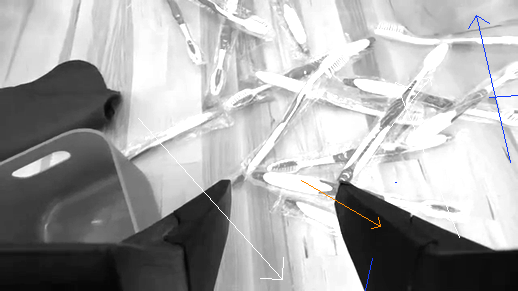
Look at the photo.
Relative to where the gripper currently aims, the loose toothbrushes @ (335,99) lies 7 cm right and 0 cm up.
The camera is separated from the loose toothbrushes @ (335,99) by 28 cm.
